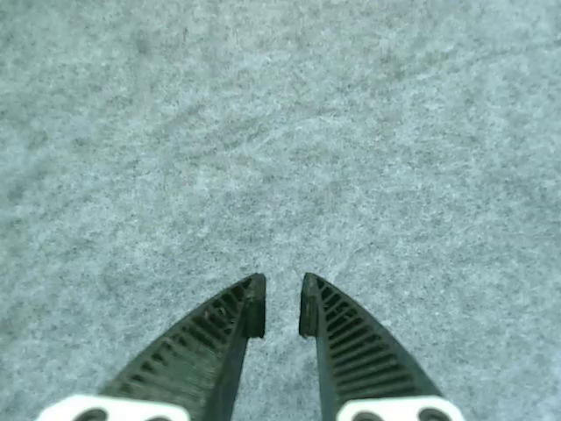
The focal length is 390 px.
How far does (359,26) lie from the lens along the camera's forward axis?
178 millimetres

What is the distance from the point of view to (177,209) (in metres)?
0.163

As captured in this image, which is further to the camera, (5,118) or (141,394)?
(5,118)

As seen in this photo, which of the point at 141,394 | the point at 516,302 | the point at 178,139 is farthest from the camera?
the point at 178,139

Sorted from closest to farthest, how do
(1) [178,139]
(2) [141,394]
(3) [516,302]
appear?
(2) [141,394]
(3) [516,302]
(1) [178,139]

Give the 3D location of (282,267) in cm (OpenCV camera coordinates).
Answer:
(-0.3, 2.2, 15.6)

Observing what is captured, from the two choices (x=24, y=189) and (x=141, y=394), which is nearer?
(x=141, y=394)

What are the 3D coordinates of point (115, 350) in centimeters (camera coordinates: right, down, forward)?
(-6.7, 5.3, 15.2)

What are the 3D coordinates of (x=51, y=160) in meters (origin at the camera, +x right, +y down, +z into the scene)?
(-0.102, -0.021, 0.170)

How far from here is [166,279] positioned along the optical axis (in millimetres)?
157

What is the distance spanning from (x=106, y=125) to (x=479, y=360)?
177 millimetres

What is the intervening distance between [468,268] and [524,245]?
0.94 inches

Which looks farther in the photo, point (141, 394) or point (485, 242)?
point (485, 242)

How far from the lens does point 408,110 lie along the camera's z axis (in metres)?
0.168

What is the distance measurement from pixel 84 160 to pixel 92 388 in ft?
0.301

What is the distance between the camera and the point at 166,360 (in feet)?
0.278

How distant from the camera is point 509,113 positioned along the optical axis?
0.166 meters

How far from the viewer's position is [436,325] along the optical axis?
0.489ft

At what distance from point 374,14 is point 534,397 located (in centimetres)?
16.7

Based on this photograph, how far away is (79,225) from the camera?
0.535 ft

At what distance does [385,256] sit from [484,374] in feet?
0.178

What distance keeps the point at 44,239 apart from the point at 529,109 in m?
0.208

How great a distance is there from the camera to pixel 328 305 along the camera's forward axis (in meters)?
0.113
